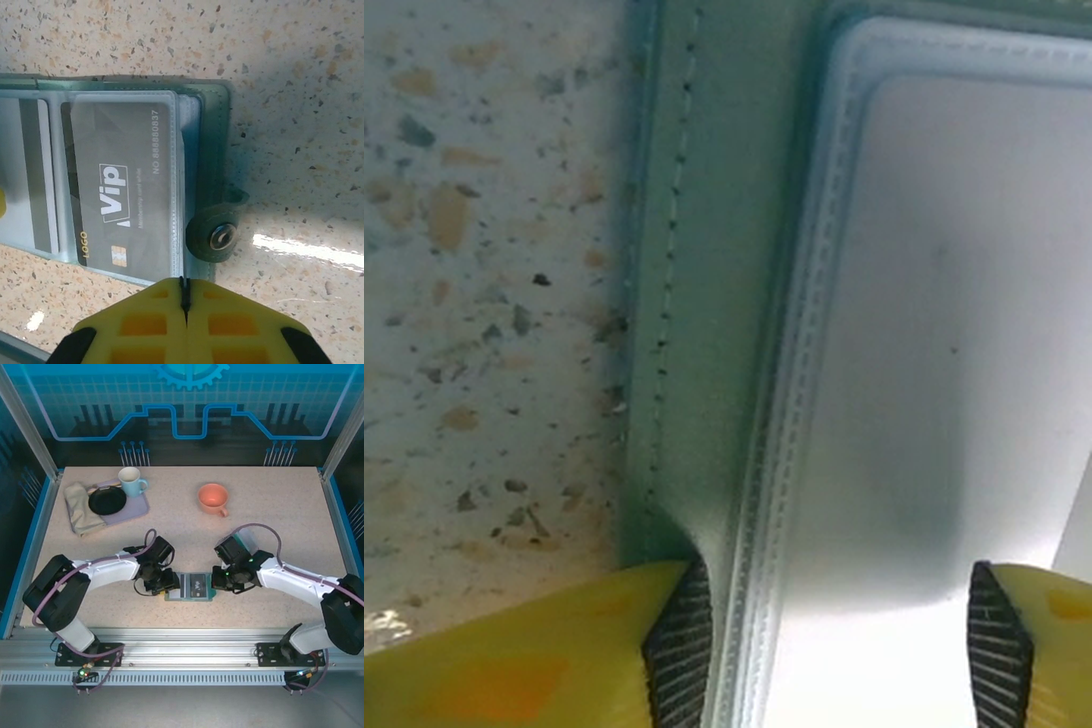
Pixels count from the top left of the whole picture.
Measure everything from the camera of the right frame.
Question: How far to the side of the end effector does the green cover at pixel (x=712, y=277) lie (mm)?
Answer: 12mm to the left.

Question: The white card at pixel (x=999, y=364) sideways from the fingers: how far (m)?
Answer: 0.016m to the right.

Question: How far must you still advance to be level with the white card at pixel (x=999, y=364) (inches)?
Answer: 0.2in.

